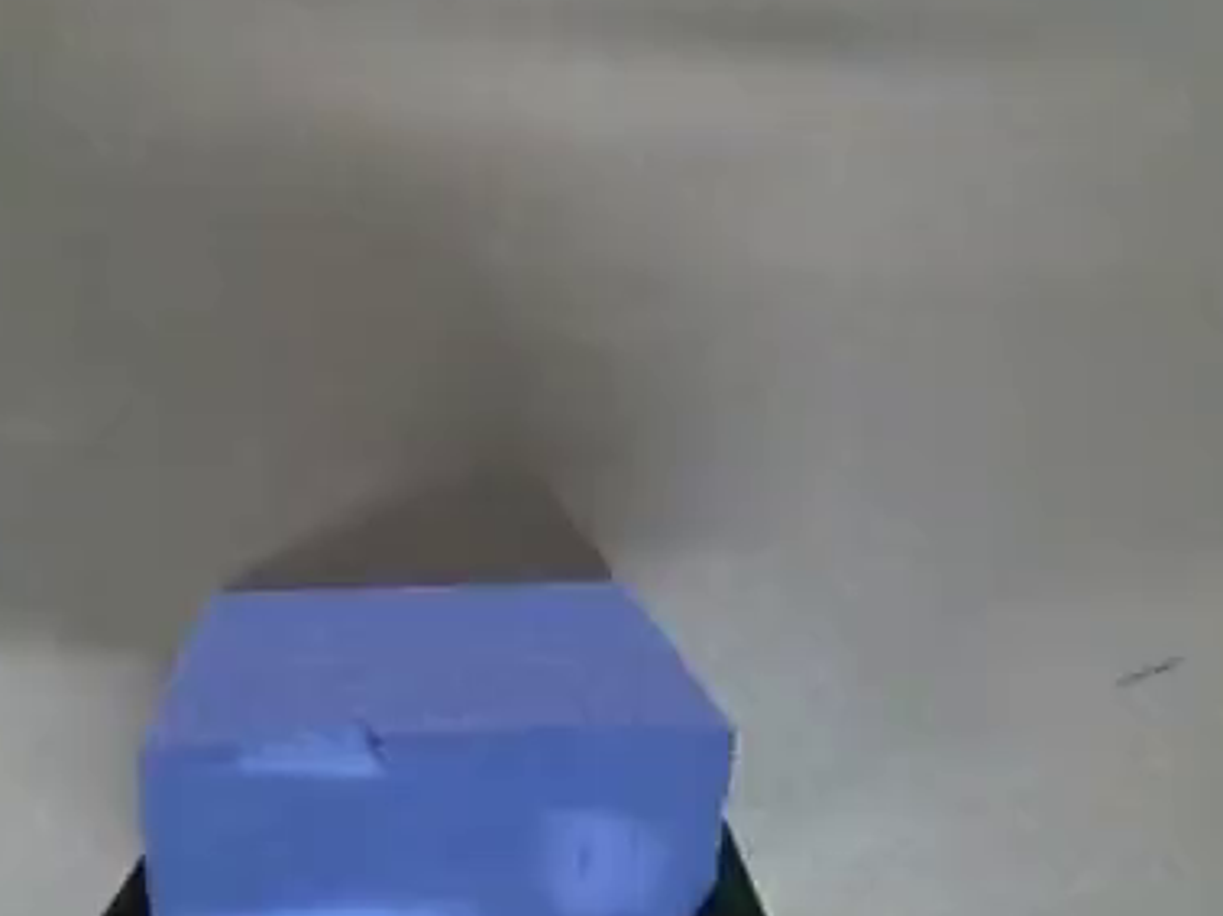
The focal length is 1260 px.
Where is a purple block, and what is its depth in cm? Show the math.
Location: (438, 801)
Endpoints: (150, 886), (706, 886)
Size in pixels = 706 - 150 = 556 px
Real size ~ 5.5 cm
Depth = focal length * real size / size in pixels = 1260 * 5.5 / 556 = 12.5 cm
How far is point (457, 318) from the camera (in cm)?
17.9
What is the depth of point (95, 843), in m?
0.182
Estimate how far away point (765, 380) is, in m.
0.186
